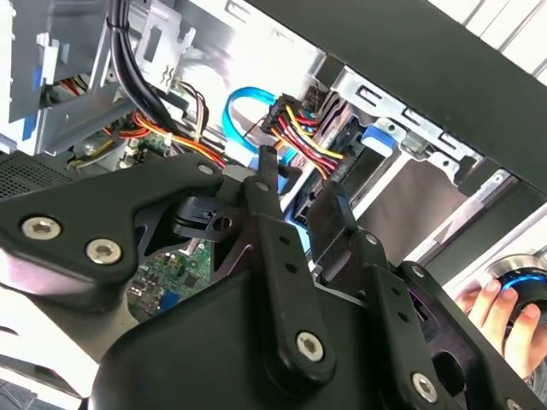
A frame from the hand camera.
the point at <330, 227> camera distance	0.14m
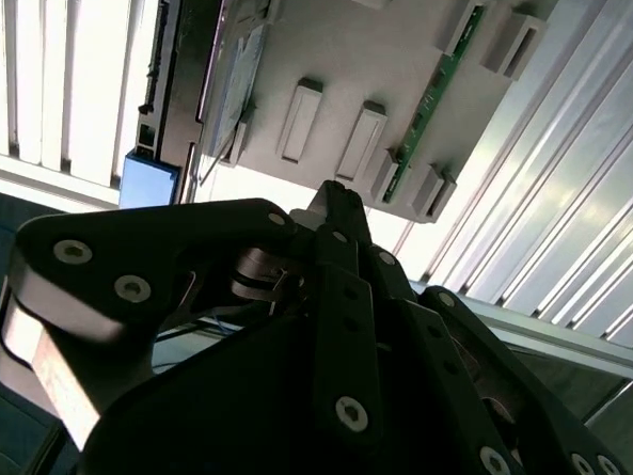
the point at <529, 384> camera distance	0.10m
